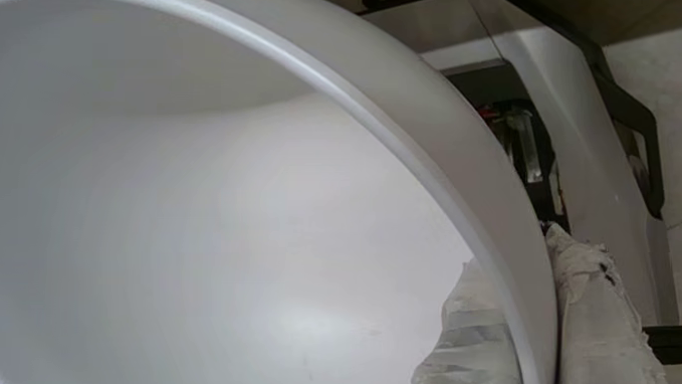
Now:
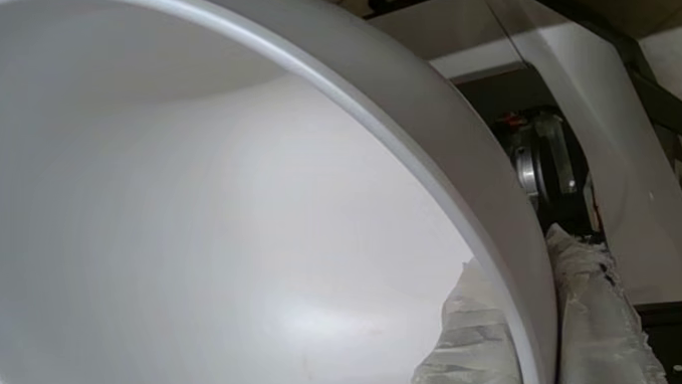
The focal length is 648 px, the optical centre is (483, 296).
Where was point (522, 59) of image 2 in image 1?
[502, 57]
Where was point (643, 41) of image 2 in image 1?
[606, 49]
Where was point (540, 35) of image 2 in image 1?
[519, 37]
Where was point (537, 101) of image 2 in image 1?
[511, 95]
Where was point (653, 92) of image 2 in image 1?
[614, 93]
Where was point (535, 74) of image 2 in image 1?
[513, 72]
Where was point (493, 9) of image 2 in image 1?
[478, 12]
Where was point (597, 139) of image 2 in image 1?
[564, 131]
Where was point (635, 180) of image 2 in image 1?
[596, 169]
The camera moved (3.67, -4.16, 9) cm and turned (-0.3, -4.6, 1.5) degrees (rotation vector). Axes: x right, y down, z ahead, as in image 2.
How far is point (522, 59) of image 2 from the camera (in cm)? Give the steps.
Same point in image 1: (502, 57)
Lens distortion: small
Corrected for the turn = (502, 57) rotated by (0.3, 4.6, -1.5) degrees = (548, 51)
Parallax in x = 548 - 522 = 26 px
Pixels from centre = 548 - 483 = 65 px
Depth = (focal length × move right - pixels from centre × move ahead) / parallax = (648 × 3.67 - 65 × 9) / 26 = (2378.16 - 585) / 26 = 1793.16 / 26 = 69.0 cm
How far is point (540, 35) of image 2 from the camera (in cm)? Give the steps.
Same point in image 1: (519, 37)
Lens distortion: small
Corrected for the turn = (519, 37) rotated by (0.3, 4.6, -1.5) degrees = (565, 30)
Parallax in x = 565 - 540 = 25 px
Pixels from centre = 565 - 483 = 82 px
Depth = (focal length × move right - pixels from centre × move ahead) / parallax = (648 × 3.67 - 82 × 9) / 25 = (2378.16 - 738) / 25 = 1640.16 / 25 = 65.6 cm
